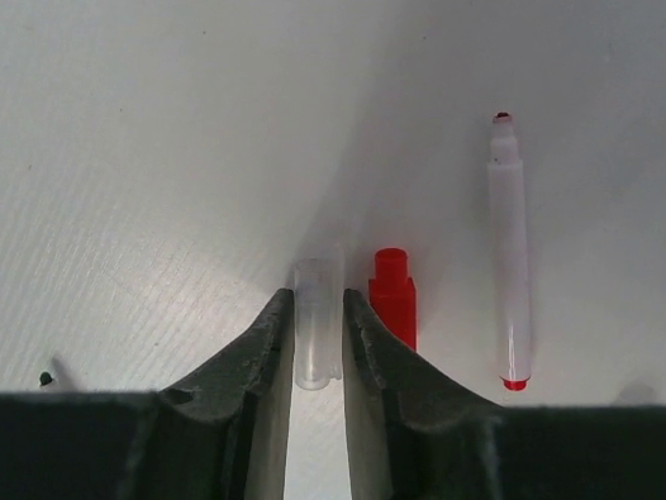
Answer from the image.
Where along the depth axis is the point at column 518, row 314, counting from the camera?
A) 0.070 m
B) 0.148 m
B)
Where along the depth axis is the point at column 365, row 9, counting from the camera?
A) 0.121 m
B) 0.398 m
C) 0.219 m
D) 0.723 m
A)
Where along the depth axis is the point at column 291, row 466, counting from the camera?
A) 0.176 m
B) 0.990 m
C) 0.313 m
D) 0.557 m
A)
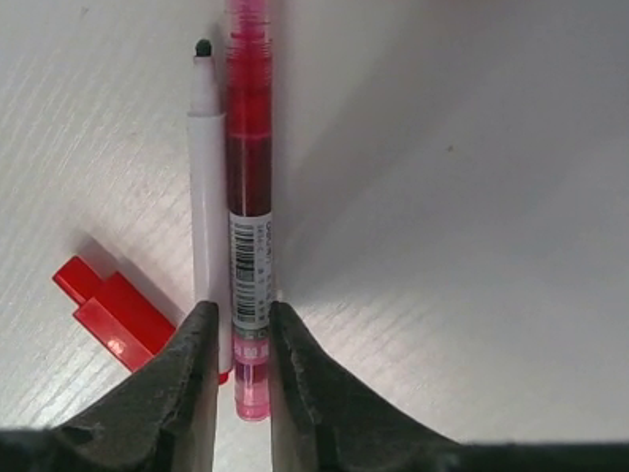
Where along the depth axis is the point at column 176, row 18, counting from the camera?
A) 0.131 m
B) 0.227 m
A)
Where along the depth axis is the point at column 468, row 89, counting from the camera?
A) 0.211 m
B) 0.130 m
B)
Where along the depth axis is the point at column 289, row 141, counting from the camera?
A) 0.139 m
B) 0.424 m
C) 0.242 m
A)
